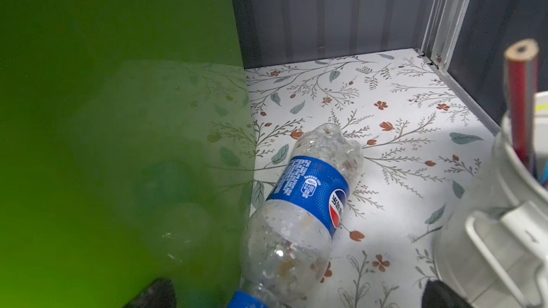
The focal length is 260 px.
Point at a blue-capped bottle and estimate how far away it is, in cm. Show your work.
Pixel: (287, 236)
Edges: (250, 220), (330, 249)
Size in pixels = √((330 − 250)² + (249 − 220)²) = 85 px
Actual size ≈ 5.7 cm
Distance from the camera = focal length × actual size ÷ size in pixels = 260 × 5.7 ÷ 85 = 17.4 cm
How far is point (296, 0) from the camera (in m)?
0.398
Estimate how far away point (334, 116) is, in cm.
32.4
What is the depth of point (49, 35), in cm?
6.6
